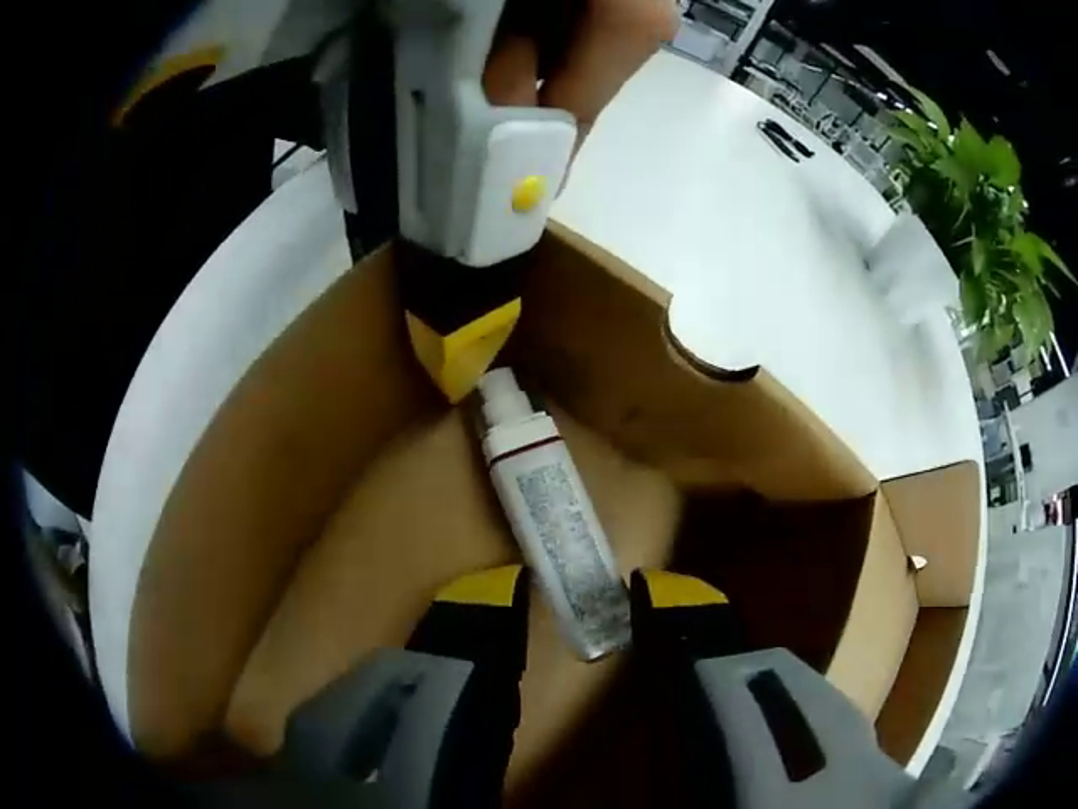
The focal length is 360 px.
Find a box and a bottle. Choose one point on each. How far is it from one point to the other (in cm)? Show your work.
Box: at (330, 498), depth ≈ 11.7 cm
Bottle: at (548, 506), depth ≈ 11.7 cm
Offset across the image ≈ 8.7 cm
Depth offset = 11.7 − 11.7 = 0.0 cm
Distance = √(offset across the image² + depth offset²) = √(8.7² + 0.0²) = 8.7 cm
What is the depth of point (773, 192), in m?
0.40
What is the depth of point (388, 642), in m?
0.11
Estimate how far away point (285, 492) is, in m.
0.09
